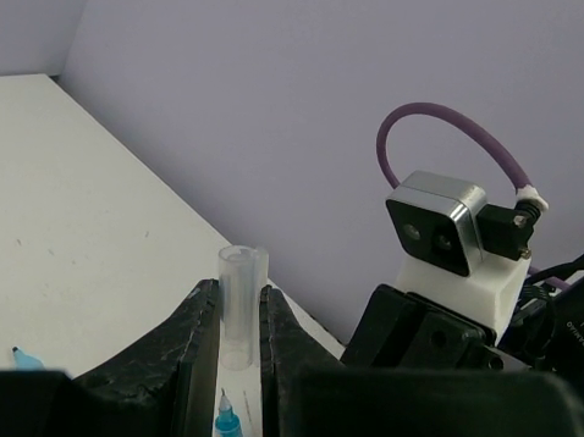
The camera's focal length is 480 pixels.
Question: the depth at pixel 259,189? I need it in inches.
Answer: approximately 30.7 in

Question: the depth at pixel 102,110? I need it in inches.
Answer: approximately 33.5 in

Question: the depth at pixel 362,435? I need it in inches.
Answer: approximately 1.2 in

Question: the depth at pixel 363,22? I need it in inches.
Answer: approximately 25.6 in

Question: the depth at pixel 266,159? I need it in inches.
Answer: approximately 29.9 in

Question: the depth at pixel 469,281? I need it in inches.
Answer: approximately 8.9 in

